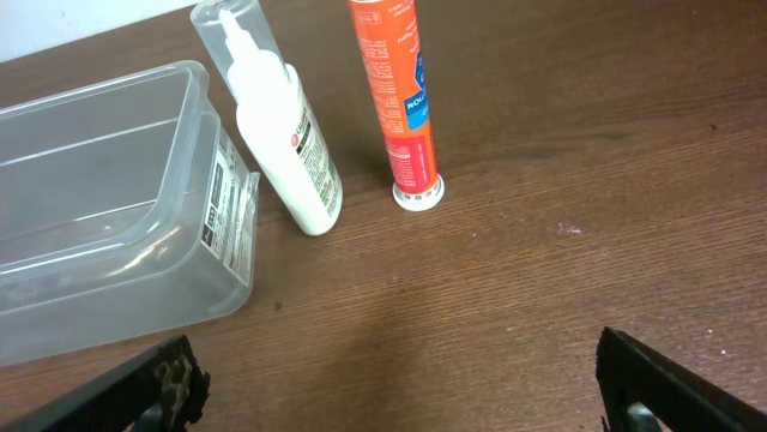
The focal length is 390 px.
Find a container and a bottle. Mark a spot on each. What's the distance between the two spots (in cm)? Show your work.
Container: pixel (128, 184), depth ~ 30.2 cm
Bottle: pixel (281, 133), depth ~ 19.9 cm
Difference in the image plane ~ 14.7 cm
Depth difference = 30.2 - 19.9 = 10.3 cm
Straight-line distance = sqrt(difference in the image plane**2 + depth difference**2) = sqrt(14.7**2 + 10.3**2) = 17.9 cm
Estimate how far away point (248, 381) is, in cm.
21.7
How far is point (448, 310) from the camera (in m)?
0.22
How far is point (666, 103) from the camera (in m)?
0.27
